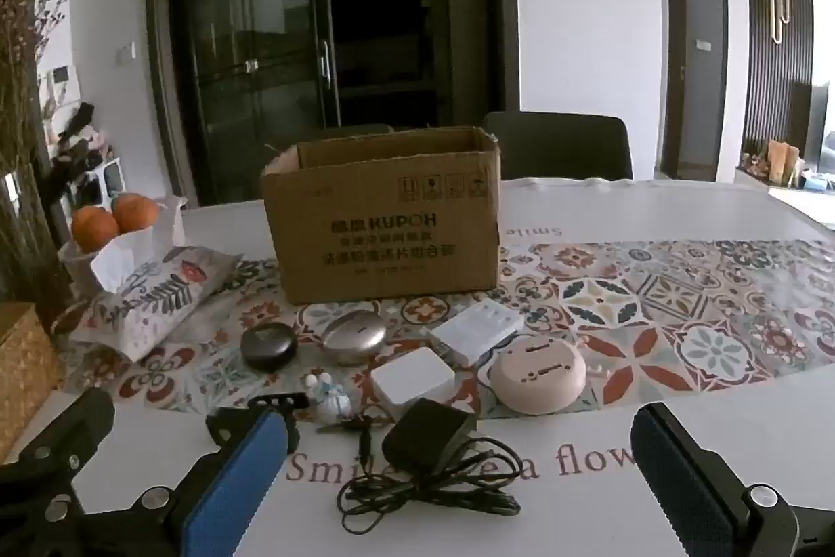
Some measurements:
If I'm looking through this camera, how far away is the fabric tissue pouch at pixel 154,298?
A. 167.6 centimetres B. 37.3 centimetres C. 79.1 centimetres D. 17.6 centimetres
B.
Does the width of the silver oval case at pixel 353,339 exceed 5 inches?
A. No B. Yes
A.
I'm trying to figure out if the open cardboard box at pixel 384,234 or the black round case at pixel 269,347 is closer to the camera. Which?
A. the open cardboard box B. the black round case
B.
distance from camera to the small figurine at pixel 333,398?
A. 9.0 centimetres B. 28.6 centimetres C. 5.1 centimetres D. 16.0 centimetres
B.
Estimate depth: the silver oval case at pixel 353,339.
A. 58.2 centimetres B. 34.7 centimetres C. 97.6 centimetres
B.
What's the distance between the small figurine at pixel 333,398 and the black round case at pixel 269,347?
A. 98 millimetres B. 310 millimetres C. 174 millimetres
A.
